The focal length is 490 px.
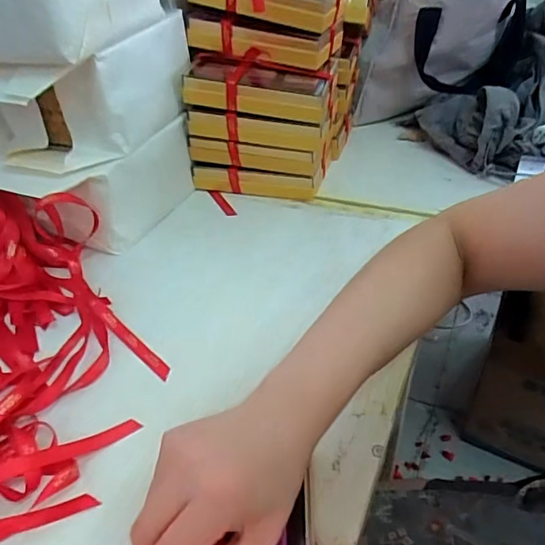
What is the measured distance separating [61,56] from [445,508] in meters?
0.594

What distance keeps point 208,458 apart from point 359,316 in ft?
0.463

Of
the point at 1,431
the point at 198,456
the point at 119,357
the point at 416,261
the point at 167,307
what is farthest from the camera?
the point at 167,307

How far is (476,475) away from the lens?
1.049 metres

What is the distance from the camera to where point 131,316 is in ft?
1.631

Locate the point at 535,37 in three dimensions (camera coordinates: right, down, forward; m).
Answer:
(0.372, -0.332, 0.687)

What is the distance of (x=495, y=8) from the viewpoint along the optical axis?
0.664m

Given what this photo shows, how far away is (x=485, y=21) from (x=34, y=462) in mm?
745

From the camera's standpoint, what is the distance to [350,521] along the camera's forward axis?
33.0cm

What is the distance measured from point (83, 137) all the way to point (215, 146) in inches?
6.48

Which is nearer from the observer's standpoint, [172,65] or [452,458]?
[172,65]

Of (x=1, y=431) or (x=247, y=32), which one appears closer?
(x=1, y=431)

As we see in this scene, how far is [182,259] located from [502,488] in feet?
1.481

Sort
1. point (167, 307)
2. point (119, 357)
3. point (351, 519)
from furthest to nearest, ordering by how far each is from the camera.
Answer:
1. point (167, 307)
2. point (119, 357)
3. point (351, 519)

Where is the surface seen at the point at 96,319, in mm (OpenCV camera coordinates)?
(-177, 48, 492)

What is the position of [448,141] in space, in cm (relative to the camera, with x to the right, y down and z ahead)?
(24.6, -18.2, 67.6)

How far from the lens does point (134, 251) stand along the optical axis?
57.1 centimetres

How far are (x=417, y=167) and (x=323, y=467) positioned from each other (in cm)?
45.0

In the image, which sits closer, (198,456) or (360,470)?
(198,456)

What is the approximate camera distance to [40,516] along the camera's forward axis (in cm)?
35.0

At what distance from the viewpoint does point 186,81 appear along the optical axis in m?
0.570

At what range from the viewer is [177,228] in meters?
0.600

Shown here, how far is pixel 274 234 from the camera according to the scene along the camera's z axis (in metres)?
0.587
